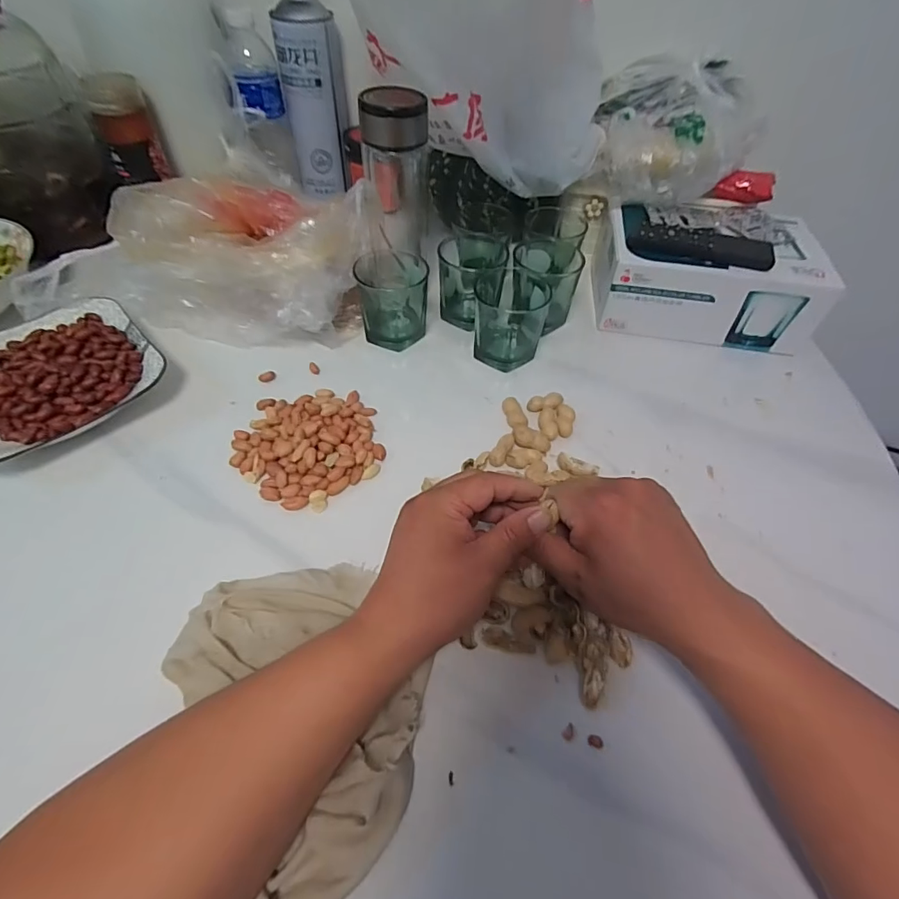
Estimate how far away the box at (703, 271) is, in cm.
54.5
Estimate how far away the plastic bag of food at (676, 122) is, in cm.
54.7
